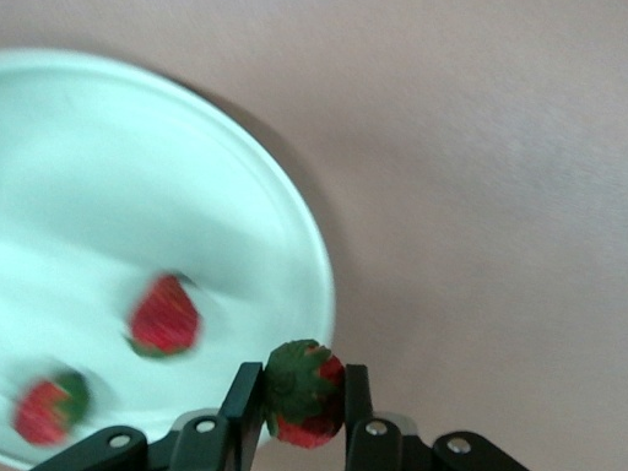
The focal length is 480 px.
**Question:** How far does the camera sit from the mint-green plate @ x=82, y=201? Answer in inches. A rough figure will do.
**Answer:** About 8 inches

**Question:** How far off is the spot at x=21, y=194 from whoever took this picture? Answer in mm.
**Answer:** About 202 millimeters

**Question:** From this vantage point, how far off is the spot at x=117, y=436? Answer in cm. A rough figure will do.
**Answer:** About 11 centimeters

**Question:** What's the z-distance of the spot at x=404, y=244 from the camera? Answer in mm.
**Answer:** About 221 millimeters

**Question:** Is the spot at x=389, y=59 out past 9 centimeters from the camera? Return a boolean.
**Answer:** True

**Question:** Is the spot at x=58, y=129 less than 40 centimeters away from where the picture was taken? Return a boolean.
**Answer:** True

